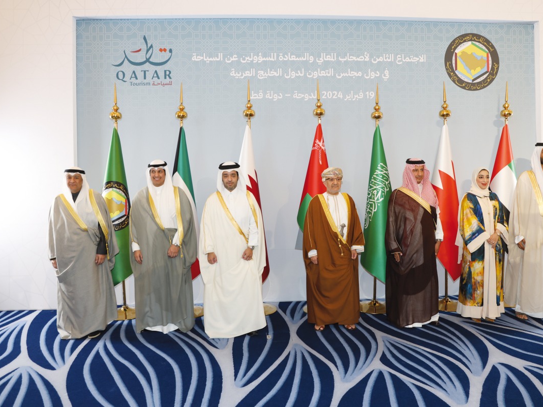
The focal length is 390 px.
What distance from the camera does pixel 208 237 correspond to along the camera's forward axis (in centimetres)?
343

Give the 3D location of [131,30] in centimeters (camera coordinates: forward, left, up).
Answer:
(435, 154, 192)

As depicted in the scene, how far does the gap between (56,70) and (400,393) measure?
4.45m

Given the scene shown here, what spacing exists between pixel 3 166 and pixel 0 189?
240mm

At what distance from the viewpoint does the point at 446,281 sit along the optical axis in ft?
13.0

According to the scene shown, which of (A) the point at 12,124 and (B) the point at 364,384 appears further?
(A) the point at 12,124

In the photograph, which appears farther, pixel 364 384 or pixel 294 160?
pixel 294 160

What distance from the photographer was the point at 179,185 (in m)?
3.99

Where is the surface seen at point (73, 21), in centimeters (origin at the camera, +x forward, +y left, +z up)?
(430, 214, 198)

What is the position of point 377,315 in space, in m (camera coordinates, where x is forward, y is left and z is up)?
(3.92, -1.08, -1.13)

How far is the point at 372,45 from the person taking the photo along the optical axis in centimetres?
441

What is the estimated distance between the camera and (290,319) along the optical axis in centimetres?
381

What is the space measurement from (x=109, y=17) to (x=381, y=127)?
3234mm

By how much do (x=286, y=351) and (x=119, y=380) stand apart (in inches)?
47.8

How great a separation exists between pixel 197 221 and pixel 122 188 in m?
0.82

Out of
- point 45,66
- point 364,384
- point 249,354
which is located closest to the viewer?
point 364,384

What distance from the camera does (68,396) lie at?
8.22 feet

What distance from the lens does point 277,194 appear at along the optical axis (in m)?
4.43

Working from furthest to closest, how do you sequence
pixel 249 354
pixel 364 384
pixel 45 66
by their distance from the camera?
1. pixel 45 66
2. pixel 249 354
3. pixel 364 384

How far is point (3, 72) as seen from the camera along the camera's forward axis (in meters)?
4.23

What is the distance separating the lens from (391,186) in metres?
4.03

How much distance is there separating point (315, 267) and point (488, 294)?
1624 millimetres

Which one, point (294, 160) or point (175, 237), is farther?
point (294, 160)
